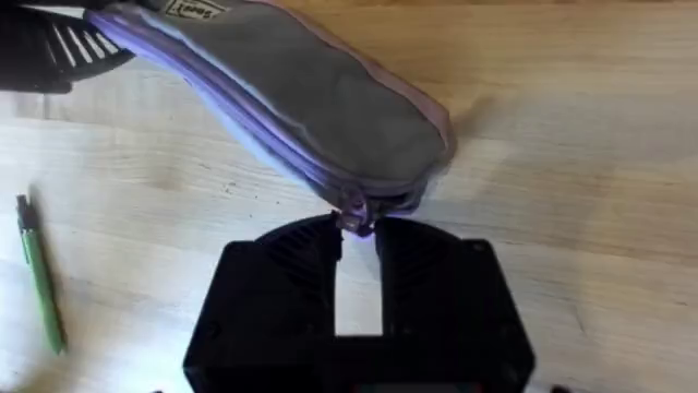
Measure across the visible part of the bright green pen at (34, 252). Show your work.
Actual span ≈ 14.7 cm
Edges: (22, 196), (56, 353)
Apparent span = √((56 - 22)² + (353 - 196)²) = 161 px
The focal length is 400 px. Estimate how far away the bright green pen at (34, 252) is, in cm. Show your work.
Depth = focal length × actual span / apparent span = 400 × 14.7 / 161 = 36.5 cm
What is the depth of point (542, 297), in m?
0.24
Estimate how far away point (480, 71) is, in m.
0.24
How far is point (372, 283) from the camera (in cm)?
27.5
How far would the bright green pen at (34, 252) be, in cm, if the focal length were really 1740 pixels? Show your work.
Depth = focal length × actual span / apparent span = 1740 × 14.7 / 161 = 158.9 cm
